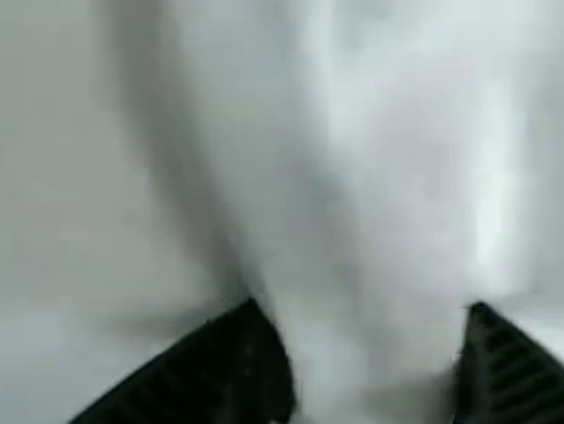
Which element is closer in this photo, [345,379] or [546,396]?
[546,396]

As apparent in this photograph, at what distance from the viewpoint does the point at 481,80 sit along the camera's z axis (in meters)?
0.111

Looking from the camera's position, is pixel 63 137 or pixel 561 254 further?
pixel 561 254

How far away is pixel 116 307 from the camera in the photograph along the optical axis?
11.2 cm

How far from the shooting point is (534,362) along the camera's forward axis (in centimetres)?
11.0

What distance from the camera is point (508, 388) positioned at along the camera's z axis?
106mm

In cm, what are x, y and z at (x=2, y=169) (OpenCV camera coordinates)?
(-3.2, -0.5, 10.1)

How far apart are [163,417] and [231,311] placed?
0.060ft

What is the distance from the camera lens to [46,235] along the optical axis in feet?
0.349

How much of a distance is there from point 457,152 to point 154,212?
4.1cm

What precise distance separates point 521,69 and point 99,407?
68mm

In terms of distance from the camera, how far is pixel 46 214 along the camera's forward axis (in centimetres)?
10.5

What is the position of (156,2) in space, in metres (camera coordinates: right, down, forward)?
(-0.013, -0.022, 0.092)

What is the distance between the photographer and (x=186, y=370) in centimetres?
11.0

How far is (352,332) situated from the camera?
0.402 feet

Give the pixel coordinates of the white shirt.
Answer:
(370, 33)
